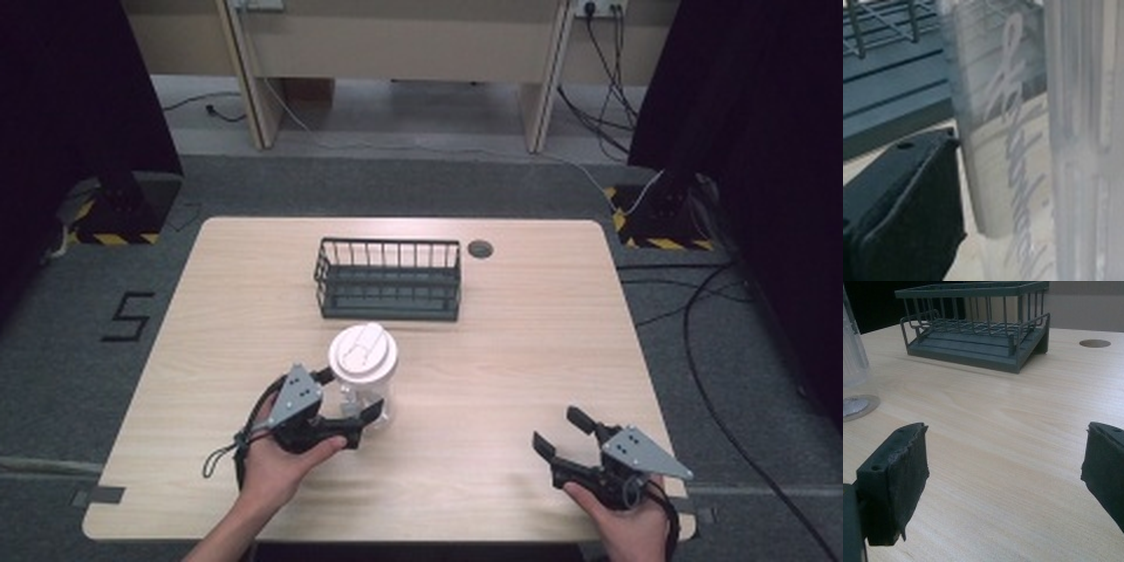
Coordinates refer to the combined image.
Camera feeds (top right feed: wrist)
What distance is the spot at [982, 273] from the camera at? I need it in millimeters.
The camera is 214 mm from the spot at [982, 273].
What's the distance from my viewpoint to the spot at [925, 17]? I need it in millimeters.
Depth: 363 mm.
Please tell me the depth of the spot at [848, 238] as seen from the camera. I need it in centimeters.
Roughly 7.0 cm from the viewpoint.
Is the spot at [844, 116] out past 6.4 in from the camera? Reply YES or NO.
YES
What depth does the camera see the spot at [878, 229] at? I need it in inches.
The camera is 2.9 in from the spot at [878, 229].
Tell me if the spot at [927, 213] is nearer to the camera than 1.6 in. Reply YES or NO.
NO
